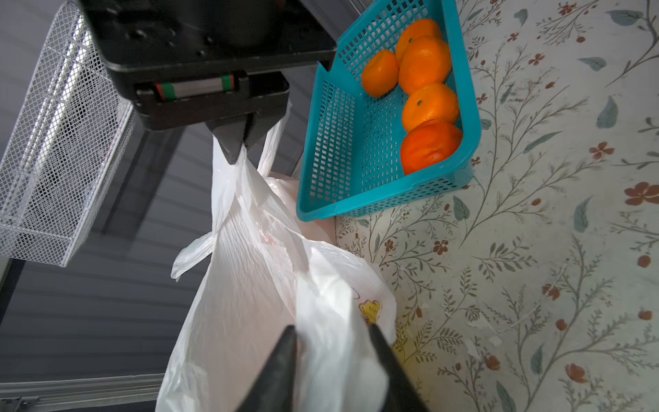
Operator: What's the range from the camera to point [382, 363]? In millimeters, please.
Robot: 65
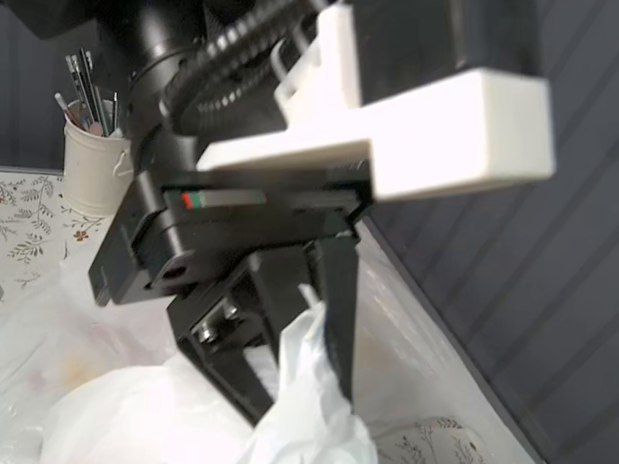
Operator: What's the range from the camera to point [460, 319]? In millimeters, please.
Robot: 734
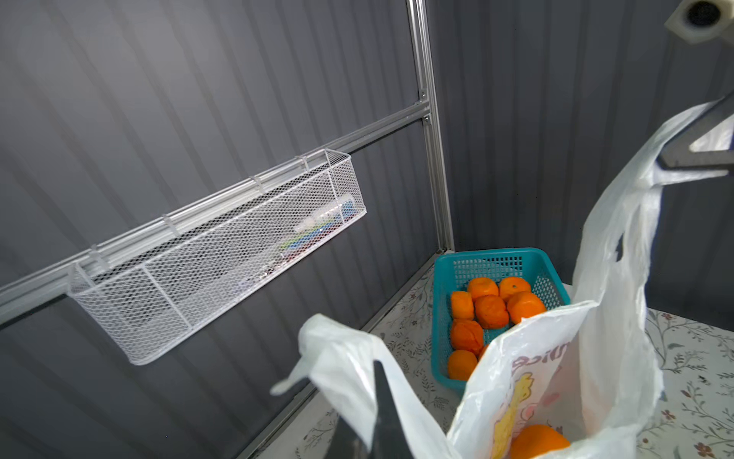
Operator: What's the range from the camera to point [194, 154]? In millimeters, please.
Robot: 402
